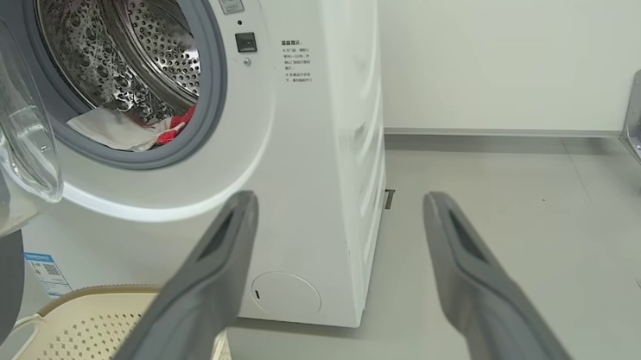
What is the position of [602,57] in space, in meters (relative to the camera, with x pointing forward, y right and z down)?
(0.857, 0.572, -0.249)

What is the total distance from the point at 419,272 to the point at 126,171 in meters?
0.501

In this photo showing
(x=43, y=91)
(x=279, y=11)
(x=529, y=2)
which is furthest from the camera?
(x=529, y=2)

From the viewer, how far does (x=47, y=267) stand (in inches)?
27.08

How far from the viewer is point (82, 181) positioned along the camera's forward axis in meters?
0.589

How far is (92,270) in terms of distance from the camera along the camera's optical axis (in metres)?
0.669

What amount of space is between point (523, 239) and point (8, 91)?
0.774 m

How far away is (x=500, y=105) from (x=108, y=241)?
832 millimetres

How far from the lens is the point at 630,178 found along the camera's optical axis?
2.773 ft

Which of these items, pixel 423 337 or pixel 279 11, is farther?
pixel 423 337

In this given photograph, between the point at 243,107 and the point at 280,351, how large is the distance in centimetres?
39.6

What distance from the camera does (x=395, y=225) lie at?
0.896m

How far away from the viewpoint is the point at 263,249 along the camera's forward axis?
558 mm

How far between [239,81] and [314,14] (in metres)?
0.110

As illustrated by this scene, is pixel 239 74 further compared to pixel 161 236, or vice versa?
pixel 161 236

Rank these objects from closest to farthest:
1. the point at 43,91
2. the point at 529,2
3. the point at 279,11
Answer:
1. the point at 279,11
2. the point at 43,91
3. the point at 529,2

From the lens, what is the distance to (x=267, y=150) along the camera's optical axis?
490 mm

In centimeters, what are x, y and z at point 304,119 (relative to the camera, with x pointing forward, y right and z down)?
(45.5, -1.7, -6.4)

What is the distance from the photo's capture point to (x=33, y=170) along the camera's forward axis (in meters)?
0.345

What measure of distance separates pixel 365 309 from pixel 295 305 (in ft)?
0.493

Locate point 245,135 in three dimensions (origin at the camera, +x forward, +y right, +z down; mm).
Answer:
(488, -85, -50)

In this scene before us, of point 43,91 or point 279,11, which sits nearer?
point 279,11

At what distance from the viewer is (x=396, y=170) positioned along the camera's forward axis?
1099 millimetres
